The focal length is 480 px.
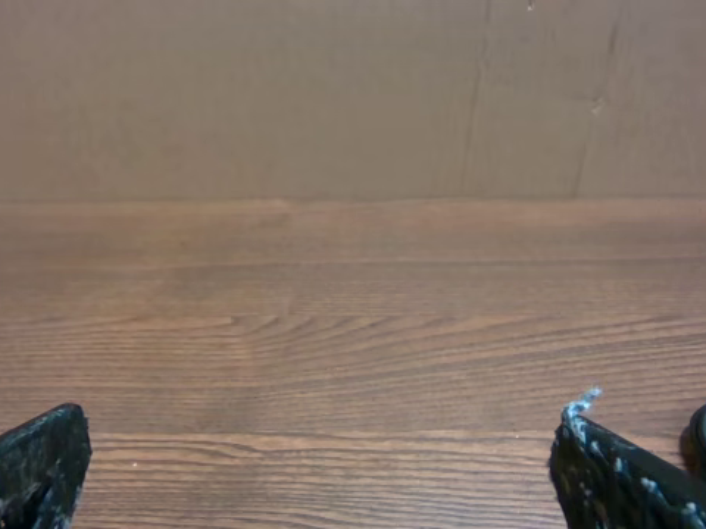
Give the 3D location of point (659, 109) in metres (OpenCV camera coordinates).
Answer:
(0.365, -0.185, 0.586)

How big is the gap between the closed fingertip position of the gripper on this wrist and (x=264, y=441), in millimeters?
217

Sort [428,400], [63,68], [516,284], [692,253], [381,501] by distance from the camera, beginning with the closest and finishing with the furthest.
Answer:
[381,501] → [428,400] → [516,284] → [692,253] → [63,68]

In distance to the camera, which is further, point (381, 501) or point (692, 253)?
point (692, 253)

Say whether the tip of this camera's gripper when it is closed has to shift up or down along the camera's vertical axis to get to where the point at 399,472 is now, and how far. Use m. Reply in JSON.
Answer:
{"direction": "down", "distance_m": 0.086}

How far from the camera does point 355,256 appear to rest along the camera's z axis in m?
0.49

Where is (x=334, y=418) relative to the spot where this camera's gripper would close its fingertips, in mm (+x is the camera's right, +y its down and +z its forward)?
(-6, 66, 215)

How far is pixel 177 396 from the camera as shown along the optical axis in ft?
1.06

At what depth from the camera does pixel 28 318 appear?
397 millimetres

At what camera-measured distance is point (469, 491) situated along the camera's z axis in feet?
0.88

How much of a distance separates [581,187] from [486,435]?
44.4 centimetres

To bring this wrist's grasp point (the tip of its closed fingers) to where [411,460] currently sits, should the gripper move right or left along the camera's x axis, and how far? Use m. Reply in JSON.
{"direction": "right", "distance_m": 0.040}

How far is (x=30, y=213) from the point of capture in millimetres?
579

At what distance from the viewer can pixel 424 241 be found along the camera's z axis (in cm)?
52.3

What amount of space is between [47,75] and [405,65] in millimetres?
419

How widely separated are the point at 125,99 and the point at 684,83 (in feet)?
2.15

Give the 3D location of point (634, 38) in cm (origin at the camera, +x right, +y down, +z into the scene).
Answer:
(31.3, -25.2, 54.6)

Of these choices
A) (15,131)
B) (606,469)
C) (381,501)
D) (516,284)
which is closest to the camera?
(606,469)

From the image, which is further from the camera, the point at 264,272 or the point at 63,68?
the point at 63,68

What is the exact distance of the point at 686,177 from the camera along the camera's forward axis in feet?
2.07

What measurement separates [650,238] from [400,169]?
289 millimetres

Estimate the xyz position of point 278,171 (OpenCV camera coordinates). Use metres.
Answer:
(-0.096, -0.119, 0.607)

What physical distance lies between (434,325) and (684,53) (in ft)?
1.48

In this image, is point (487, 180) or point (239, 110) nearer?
point (239, 110)

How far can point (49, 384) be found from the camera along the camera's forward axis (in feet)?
1.08

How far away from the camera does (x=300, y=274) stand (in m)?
0.46

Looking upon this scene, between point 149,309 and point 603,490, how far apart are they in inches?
15.58
